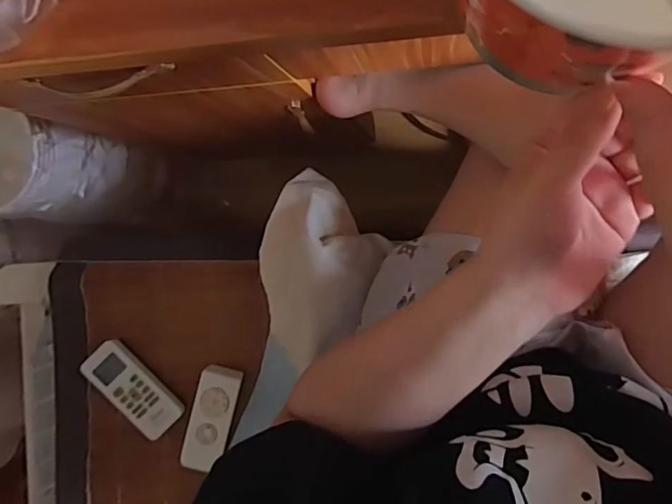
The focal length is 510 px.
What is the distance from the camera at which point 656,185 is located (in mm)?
154

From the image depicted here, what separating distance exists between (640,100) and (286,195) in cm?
48.2

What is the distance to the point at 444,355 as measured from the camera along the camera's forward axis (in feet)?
1.015

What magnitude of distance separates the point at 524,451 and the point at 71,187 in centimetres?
68.7

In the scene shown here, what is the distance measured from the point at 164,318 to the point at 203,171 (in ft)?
1.407

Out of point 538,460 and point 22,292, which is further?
point 22,292

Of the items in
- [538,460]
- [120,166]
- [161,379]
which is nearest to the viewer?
[538,460]

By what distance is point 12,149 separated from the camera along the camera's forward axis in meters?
0.765

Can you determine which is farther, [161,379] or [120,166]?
[120,166]

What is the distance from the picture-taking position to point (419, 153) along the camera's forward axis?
89.6cm

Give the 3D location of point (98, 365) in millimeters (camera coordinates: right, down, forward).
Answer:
(-278, 134, 687)

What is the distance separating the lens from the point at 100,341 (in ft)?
2.261

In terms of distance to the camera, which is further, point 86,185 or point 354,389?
point 86,185

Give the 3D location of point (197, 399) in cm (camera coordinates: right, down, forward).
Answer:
(-16.2, 17.7, 67.5)

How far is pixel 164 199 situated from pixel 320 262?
0.541 metres

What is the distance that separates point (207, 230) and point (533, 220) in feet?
3.059

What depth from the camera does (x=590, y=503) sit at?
288 mm

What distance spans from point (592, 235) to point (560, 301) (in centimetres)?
4.1

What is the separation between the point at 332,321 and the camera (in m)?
0.560

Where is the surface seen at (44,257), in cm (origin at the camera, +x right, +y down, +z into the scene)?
(-41.8, 0.4, 84.2)

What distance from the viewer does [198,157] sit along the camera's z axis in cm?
99.8

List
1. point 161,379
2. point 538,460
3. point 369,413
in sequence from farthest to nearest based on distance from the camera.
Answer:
point 161,379, point 369,413, point 538,460

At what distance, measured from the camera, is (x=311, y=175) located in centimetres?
63.3
